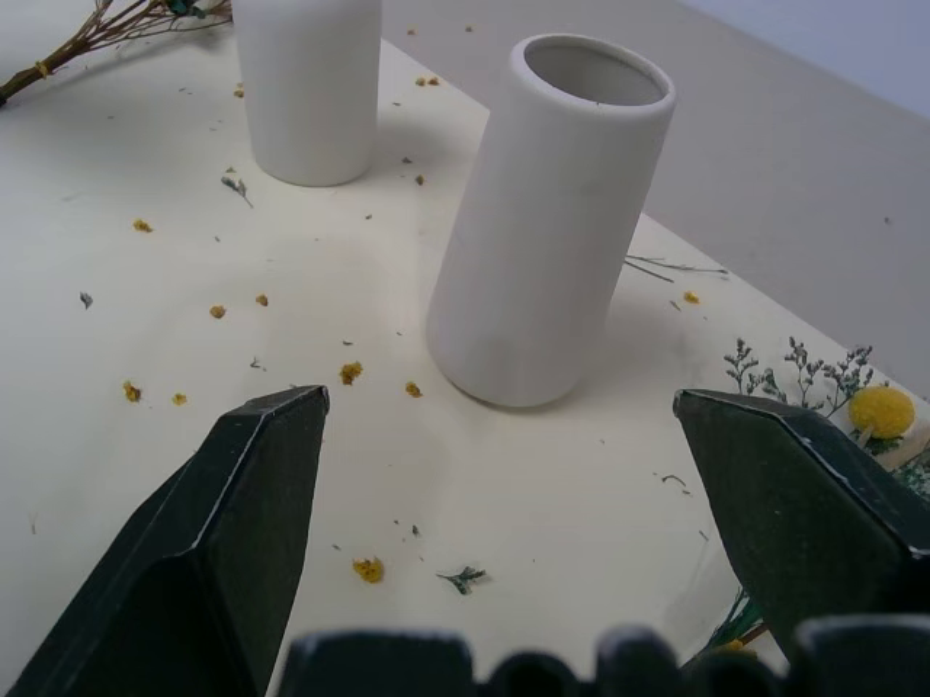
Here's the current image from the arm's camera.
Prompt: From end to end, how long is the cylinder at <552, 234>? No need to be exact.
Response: Around 6 in.

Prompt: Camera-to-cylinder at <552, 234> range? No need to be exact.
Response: Around 8 in.

